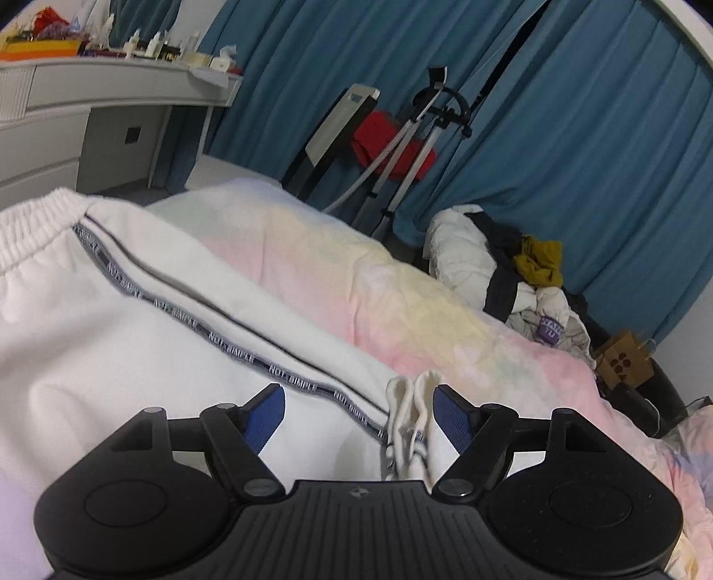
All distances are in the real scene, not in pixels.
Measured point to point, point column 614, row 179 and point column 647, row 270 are 56 cm apart.
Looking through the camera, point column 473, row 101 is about 131 cm away.
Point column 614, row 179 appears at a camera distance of 123 cm.
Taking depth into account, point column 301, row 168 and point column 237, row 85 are 60 cm apart.
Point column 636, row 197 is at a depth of 123 cm.
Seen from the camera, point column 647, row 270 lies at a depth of 135 cm.
